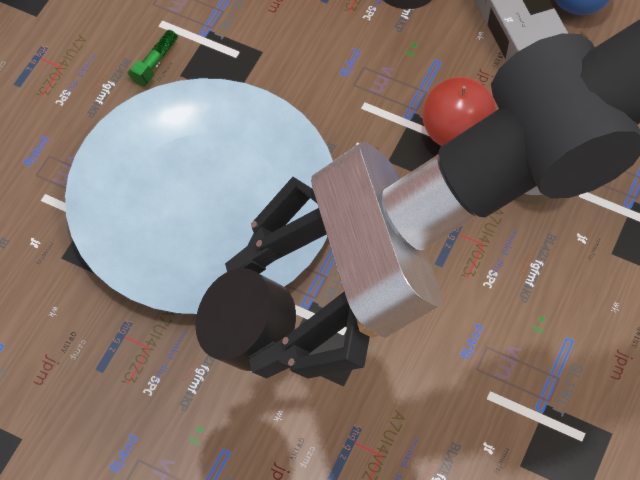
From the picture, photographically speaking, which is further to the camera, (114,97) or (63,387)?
(114,97)

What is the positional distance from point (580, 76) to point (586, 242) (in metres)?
0.365

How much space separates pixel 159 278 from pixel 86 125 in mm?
164

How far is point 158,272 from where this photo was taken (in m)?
1.033

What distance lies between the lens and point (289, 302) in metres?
0.820

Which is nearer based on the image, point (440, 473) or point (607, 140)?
point (607, 140)

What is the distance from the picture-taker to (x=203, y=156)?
1.089 m

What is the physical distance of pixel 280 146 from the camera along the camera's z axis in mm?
1087

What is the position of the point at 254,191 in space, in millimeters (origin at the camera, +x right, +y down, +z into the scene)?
(-53, -39, 1074)

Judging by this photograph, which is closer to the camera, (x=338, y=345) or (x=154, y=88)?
(x=338, y=345)

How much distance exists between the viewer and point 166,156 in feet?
3.572

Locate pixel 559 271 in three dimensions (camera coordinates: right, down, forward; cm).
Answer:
(18.9, 2.5, 104.6)

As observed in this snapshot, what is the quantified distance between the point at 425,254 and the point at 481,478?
25.0 centimetres

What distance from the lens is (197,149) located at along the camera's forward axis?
1.092 metres

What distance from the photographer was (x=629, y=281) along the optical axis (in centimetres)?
104.2

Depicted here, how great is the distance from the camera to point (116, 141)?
1.086 m

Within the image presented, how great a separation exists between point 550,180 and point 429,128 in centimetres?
35.9
